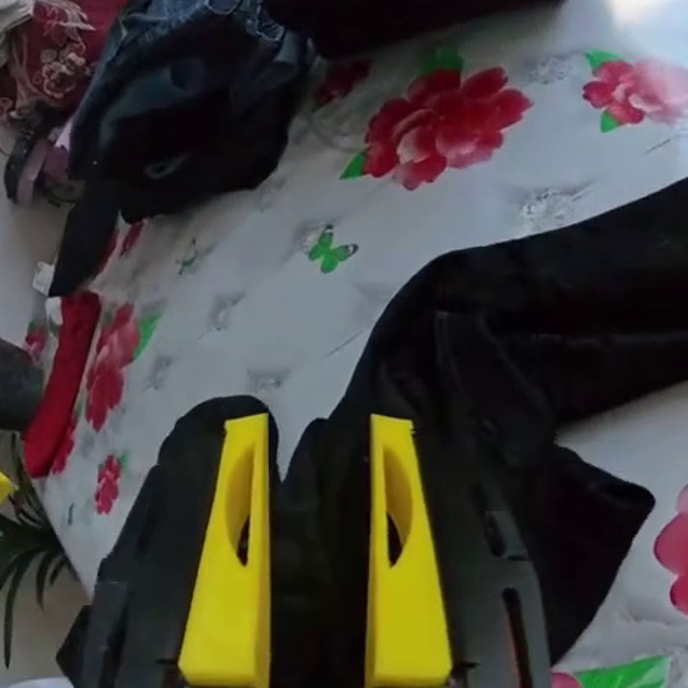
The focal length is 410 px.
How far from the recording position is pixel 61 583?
985 mm

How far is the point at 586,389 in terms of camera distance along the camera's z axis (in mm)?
169

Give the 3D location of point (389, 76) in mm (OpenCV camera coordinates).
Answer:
(48, -261, 366)

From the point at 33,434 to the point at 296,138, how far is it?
2.269ft

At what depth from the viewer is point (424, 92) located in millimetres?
326

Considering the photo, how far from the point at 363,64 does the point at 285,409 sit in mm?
373

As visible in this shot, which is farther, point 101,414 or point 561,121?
point 101,414

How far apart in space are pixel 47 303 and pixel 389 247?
91.8 cm

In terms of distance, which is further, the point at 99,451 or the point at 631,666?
the point at 99,451

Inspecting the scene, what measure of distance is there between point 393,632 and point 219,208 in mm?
493

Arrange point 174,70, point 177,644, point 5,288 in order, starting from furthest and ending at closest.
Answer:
point 5,288 > point 174,70 > point 177,644

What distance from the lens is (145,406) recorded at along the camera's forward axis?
1.389 ft

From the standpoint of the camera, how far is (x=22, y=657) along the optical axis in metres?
0.84

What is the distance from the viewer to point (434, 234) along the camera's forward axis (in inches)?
10.43

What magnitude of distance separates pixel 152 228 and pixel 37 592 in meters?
1.20

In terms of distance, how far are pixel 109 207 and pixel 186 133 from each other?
16.77 inches

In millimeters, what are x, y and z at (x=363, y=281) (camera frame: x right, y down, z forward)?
(14, -43, 287)

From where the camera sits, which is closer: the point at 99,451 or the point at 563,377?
the point at 563,377

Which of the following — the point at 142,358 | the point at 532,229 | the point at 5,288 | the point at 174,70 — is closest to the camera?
the point at 532,229

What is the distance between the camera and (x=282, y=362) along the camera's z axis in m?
0.31

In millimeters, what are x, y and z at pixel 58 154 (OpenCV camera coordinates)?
(-628, -471, 775)

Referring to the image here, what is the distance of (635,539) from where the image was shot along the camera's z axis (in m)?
0.14

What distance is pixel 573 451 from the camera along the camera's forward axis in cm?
16.7
